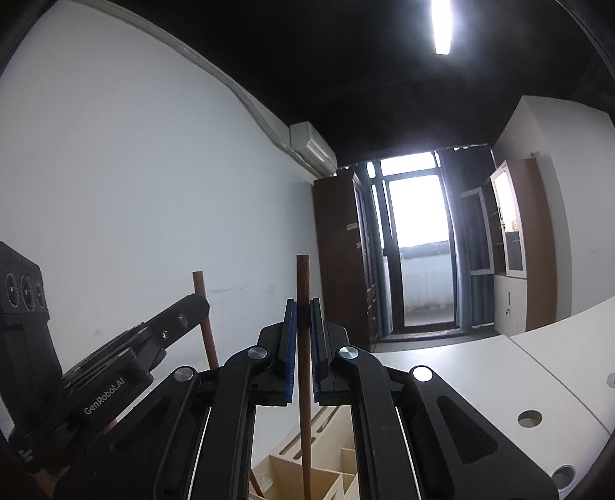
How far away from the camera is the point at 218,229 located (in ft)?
3.587

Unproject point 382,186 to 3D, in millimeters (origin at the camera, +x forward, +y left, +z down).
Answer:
(2989, -993, -876)

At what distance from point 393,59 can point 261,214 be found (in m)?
1.788

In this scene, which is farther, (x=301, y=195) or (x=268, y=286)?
(x=301, y=195)

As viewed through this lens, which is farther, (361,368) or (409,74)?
(409,74)

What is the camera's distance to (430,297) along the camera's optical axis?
2753 millimetres

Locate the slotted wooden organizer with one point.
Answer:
[326,473]

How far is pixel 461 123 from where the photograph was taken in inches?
79.56

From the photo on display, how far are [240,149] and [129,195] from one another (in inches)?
31.72

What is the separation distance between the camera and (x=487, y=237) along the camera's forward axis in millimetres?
2089

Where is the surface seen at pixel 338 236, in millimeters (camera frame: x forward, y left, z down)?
(2159, -276, -143)

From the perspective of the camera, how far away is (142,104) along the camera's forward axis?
0.657 m

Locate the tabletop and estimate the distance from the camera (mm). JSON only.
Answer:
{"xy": [461, 369], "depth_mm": 456}

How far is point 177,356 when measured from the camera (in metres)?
0.751

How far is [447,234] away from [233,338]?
2.736m

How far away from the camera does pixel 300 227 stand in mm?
1938

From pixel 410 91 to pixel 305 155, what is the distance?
129.3 centimetres

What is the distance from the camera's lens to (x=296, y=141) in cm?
192.7

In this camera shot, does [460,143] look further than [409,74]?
Yes
